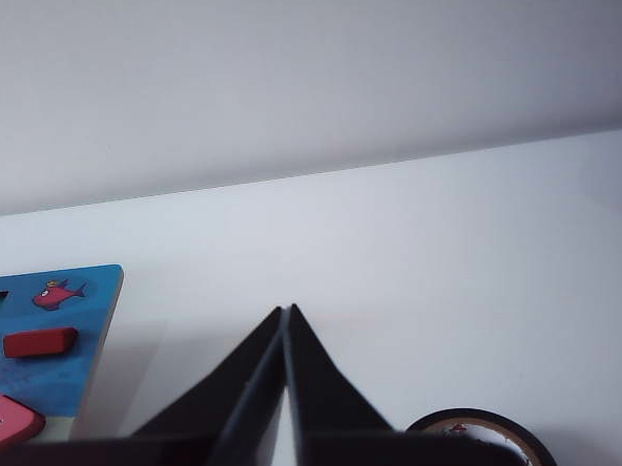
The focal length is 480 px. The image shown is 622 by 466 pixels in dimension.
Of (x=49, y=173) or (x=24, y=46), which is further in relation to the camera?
(x=49, y=173)

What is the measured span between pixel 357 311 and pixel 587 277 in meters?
0.148

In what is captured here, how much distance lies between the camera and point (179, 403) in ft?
0.298

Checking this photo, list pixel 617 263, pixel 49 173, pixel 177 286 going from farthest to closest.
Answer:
pixel 49 173 > pixel 177 286 > pixel 617 263

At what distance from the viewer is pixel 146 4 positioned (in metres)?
0.494

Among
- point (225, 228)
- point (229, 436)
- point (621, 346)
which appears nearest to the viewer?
point (229, 436)

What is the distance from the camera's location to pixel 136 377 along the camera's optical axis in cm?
29.3

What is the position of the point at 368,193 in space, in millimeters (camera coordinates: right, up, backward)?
(57, 39, -476)

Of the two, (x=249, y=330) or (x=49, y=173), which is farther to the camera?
(x=49, y=173)

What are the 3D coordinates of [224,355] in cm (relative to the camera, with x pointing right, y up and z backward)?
(-5.4, -7.6, -29.7)

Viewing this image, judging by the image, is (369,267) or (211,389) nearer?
(211,389)

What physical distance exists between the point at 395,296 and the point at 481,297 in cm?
5.5

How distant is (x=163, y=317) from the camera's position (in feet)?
1.132

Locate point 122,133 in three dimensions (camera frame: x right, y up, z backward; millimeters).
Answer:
(-220, 116, -563)

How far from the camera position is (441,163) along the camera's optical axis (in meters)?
0.513

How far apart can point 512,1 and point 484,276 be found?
33.2 cm

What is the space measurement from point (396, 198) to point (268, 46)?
219 millimetres

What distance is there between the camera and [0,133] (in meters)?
0.559

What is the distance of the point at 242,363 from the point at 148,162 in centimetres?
52.3

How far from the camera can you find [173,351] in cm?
30.9

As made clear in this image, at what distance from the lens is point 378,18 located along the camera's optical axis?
0.504 meters

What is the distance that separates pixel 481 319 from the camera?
28.9cm

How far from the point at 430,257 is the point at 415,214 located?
74mm
